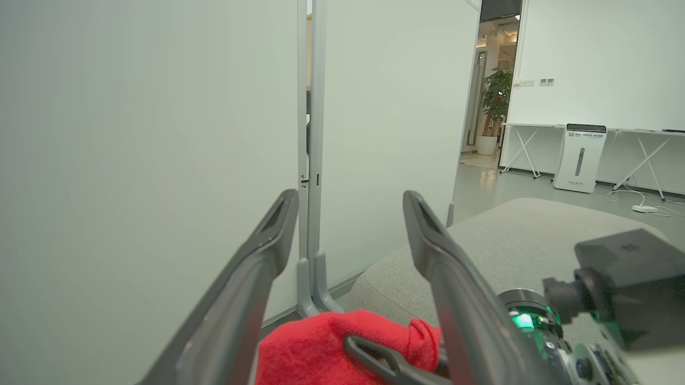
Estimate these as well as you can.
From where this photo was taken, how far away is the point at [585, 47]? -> I'd estimate 2.74 m.
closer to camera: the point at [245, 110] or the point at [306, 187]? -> Pretty sure it's the point at [245, 110].
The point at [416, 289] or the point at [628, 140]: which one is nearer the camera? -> That's the point at [416, 289].
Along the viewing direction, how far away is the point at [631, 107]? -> Estimated at 2.55 m.
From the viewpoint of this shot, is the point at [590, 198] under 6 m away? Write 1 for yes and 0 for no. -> 1
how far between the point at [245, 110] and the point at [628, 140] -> It comes to 3.80 m.
